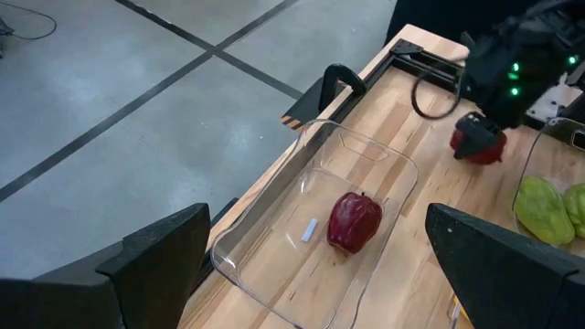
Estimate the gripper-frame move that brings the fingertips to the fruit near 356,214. The gripper should go 6.7cm to the right, 12.6cm down and 23.0cm forward.
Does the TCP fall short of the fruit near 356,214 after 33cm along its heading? Nope
